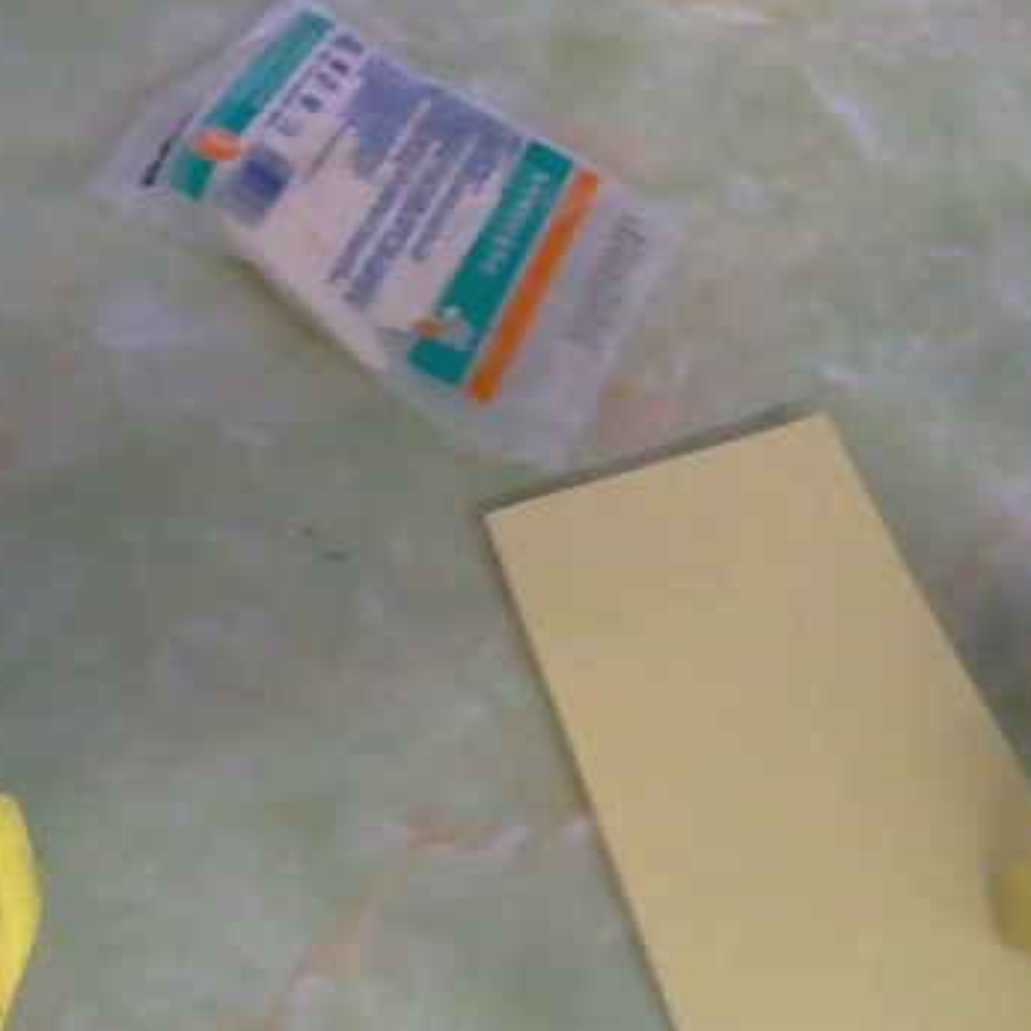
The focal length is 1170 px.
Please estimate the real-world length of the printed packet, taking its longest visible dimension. Best guess, 4.9 inches.
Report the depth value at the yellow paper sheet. The camera is 10.8 inches from the yellow paper sheet.
